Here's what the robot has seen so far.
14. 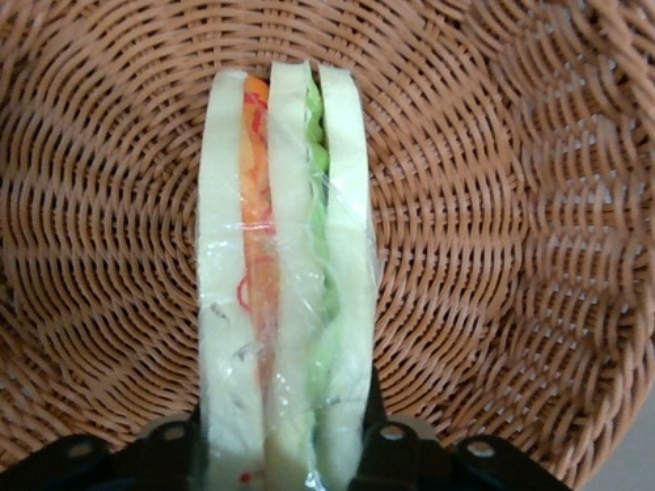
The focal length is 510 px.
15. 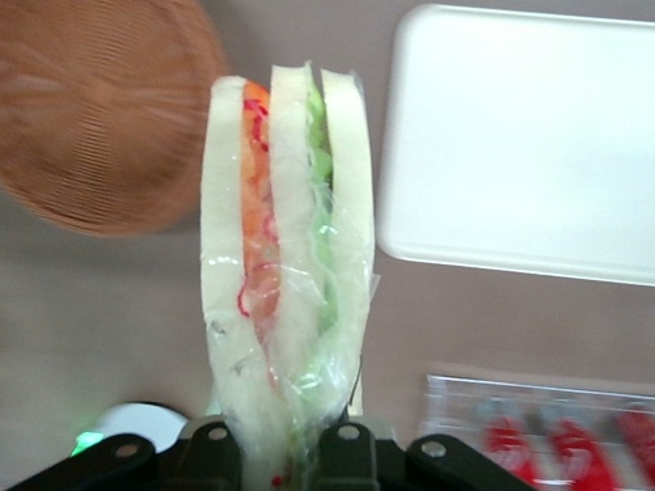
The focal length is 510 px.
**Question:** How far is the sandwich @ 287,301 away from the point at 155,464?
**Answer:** 4.6 centimetres

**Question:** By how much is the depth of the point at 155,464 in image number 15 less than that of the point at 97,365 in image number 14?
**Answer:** 11.0 centimetres

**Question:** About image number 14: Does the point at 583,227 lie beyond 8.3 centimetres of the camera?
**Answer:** Yes

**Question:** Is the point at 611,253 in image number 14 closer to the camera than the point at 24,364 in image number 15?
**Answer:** Yes

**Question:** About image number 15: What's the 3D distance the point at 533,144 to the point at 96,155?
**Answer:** 47.3 centimetres

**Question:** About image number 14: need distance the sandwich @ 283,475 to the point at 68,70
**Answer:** 16.5 centimetres

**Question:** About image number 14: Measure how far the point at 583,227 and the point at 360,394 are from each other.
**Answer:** 10.7 centimetres

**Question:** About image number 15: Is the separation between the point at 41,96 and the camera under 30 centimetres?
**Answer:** No

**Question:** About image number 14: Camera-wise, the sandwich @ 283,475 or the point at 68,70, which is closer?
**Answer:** The sandwich @ 283,475

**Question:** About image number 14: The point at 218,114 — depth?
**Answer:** 15.2 centimetres

